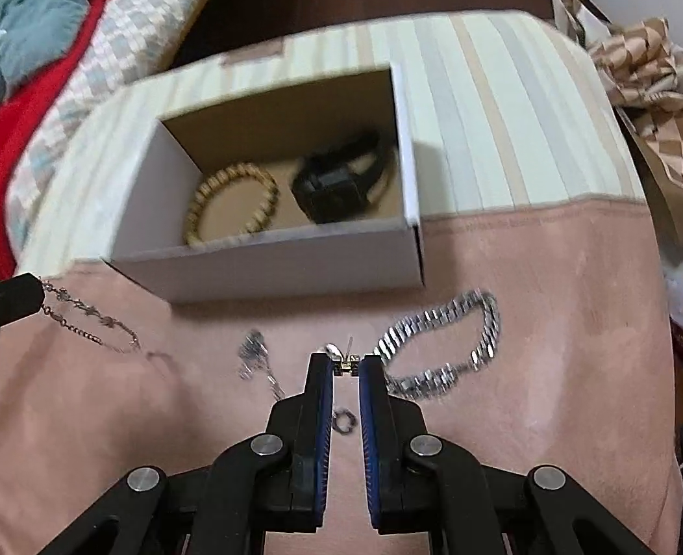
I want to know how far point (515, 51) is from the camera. Around 29.2 cm.
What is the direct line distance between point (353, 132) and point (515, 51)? Best guess: 17.6 cm.
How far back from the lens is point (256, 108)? Somewhere near 25.5 cm.
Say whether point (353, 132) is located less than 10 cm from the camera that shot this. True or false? False
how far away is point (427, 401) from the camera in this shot About 20.4 cm.
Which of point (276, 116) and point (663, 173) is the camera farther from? My answer is point (663, 173).
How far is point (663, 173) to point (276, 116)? Approximately 54.5 cm.
